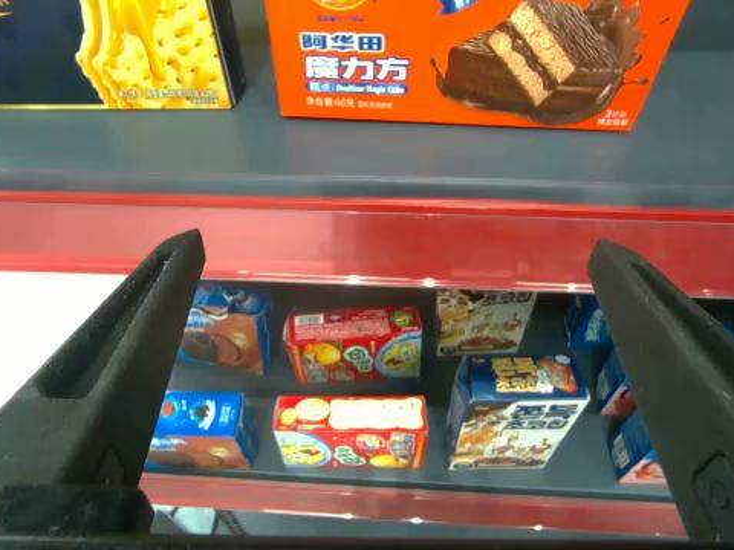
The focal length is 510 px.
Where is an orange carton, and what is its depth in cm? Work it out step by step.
Position in the image: (531, 63)
Endpoints: (276, 65), (659, 65)
Apparent span = 659 - 276 = 383 px
Actual span: about 16.9 cm
Depth = focal length * actual span / apparent span = 510 * 16.9 / 383 = 22.5 cm
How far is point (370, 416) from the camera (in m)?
0.477
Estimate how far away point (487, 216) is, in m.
0.209
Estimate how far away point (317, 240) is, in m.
0.220
